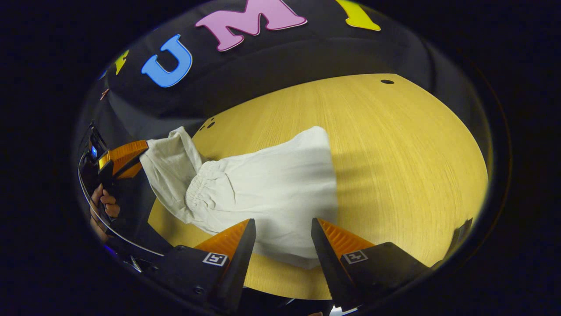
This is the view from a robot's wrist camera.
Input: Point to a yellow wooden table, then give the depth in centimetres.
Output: (394, 153), 18cm
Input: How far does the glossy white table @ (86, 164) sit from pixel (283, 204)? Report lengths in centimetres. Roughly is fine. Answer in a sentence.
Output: This photo doesn't show any glossy white table.
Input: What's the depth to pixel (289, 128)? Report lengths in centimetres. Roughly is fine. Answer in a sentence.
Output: Pixel (289, 128) has a depth from the camera of 35cm.
